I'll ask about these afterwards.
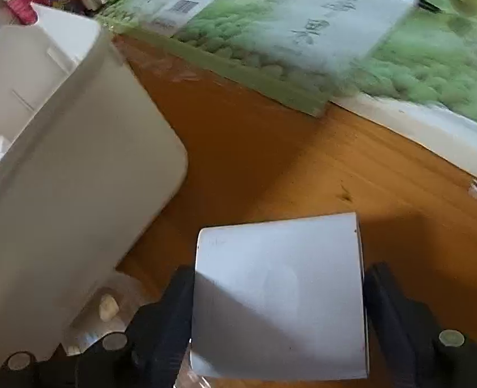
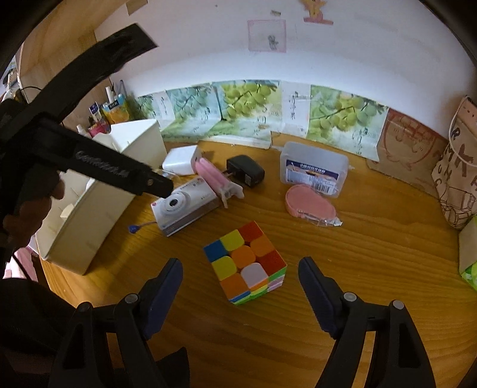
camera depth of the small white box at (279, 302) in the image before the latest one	10 cm
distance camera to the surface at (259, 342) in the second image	15 cm
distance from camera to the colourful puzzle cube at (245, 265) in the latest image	15 cm
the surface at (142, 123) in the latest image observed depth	31 cm
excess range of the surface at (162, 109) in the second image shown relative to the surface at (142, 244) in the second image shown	22 cm
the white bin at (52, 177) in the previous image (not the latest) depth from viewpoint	12 cm
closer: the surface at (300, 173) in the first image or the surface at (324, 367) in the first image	the surface at (324, 367) in the first image
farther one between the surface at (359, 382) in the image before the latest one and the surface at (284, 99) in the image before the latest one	the surface at (284, 99) in the image before the latest one
